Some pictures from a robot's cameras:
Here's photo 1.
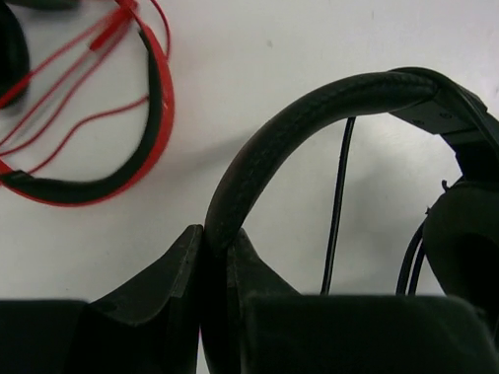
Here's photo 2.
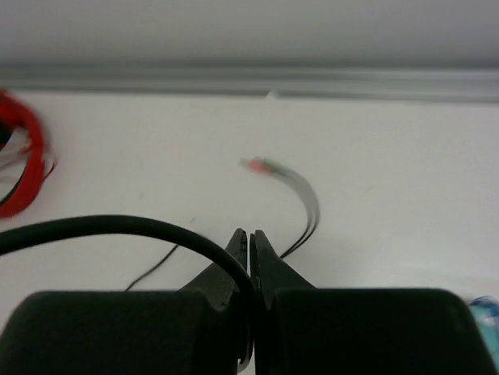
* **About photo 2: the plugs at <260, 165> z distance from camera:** 42.1 cm.
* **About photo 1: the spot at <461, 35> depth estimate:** 27.9 cm.
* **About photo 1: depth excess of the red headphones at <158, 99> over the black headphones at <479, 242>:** 7.1 cm.
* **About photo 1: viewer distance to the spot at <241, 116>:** 30.1 cm.
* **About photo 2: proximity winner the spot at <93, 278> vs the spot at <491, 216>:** The spot at <491, 216>.
